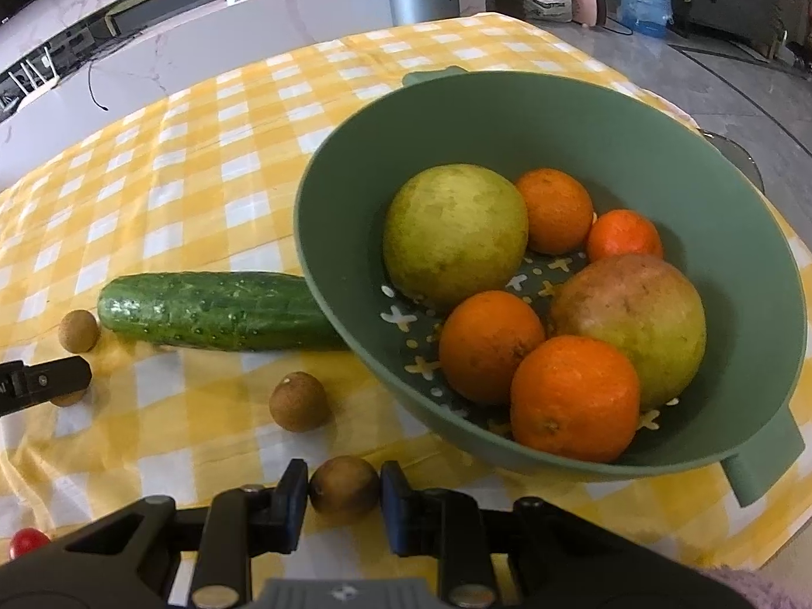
**So that the arms' paths don't cross, which object should the right-hand arm in the image handle, the longans or the pale green fruit at column 454, row 231?**
The pale green fruit.

**Sorting by position in the frame with the lowest in the image listed first, which of the oranges or the pale green fruit at column 454, row 231 comes first?**
The oranges.

**If an editor dragged the two together until they overlapped, respecting occlusion by depth, which of the longans or the oranges would stay fully visible?**
The oranges.

**With zero at the image's left edge, would a horizontal ruler reading at the pale green fruit at column 454, row 231 exceed one at the longans?**
Yes.

**Pulled directly away from the camera, would the oranges lead the way ahead of the longans?**
No.

**If a printer prints this photo starting from its bottom edge, which of the longans or the pale green fruit at column 454, row 231 gets printed first?**
The longans.

